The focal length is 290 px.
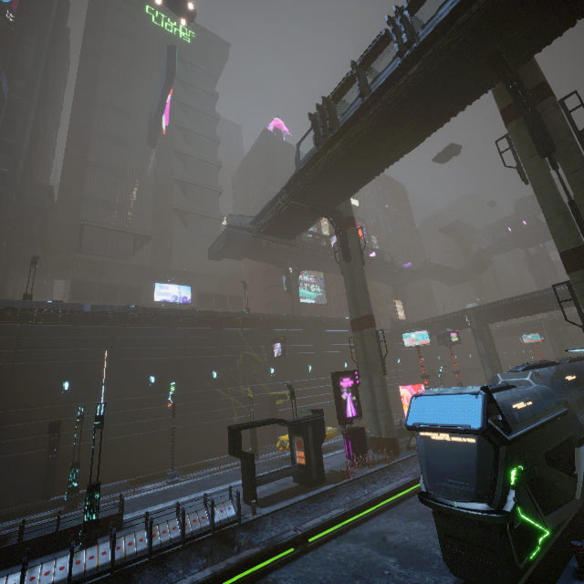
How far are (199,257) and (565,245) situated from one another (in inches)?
1763

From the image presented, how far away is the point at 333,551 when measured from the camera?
39.1ft

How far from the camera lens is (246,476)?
15.1 metres

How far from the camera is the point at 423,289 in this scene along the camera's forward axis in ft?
256

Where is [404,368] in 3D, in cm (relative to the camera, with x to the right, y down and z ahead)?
(1792, 1212, 4644)

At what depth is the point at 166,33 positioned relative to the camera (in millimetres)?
59594

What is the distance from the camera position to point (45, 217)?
131 feet

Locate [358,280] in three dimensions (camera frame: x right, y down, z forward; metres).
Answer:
(5.56, -0.96, 24.56)

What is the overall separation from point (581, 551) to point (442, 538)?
3.46 m

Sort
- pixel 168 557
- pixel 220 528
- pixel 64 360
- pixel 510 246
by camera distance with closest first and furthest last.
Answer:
pixel 168 557 → pixel 220 528 → pixel 64 360 → pixel 510 246

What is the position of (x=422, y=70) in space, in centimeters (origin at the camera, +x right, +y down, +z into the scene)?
(680, -1149, 1516)

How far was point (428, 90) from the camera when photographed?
53.2 feet

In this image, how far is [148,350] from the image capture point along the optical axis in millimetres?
25984

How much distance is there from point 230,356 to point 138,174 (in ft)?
116

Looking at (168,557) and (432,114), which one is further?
(432,114)

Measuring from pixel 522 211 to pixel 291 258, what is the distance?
69699mm

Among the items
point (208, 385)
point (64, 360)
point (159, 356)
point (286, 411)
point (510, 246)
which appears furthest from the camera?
point (510, 246)

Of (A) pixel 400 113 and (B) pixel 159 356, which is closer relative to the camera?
(A) pixel 400 113

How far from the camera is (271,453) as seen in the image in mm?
25469

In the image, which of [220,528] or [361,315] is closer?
[220,528]

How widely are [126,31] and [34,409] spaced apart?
66.7 metres

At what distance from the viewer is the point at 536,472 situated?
8875 millimetres

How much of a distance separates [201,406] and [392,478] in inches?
679
